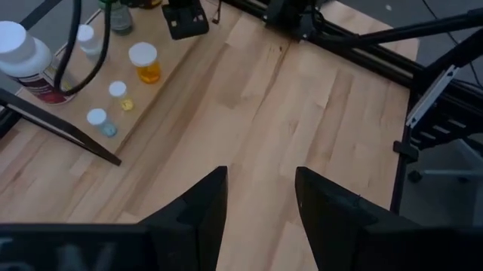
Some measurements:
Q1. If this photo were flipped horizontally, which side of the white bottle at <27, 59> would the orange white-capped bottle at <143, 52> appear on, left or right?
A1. left

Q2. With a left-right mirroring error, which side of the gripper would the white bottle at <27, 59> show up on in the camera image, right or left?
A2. right

